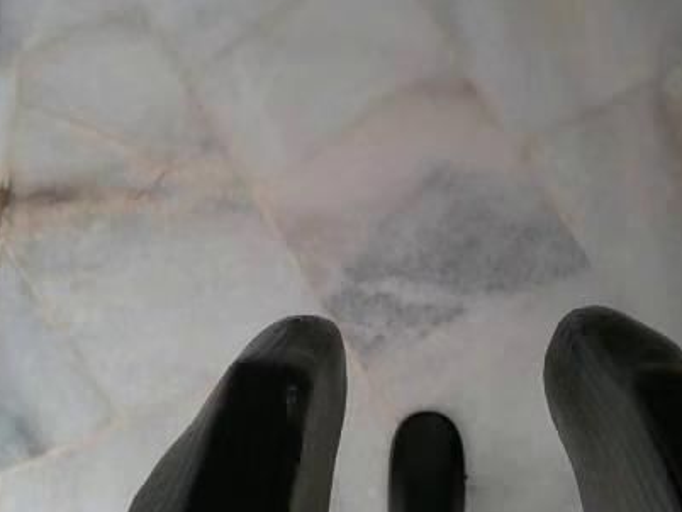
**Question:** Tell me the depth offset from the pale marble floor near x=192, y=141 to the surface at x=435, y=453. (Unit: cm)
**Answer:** -11.5 centimetres.

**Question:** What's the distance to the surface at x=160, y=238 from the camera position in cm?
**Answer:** 72.0 centimetres.

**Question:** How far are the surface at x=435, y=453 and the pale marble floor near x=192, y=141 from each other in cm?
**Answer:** 40.1 centimetres.

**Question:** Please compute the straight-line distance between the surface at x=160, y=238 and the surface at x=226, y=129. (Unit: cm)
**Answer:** 13.2 centimetres.

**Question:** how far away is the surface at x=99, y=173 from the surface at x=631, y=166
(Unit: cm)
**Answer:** 54.9 centimetres.

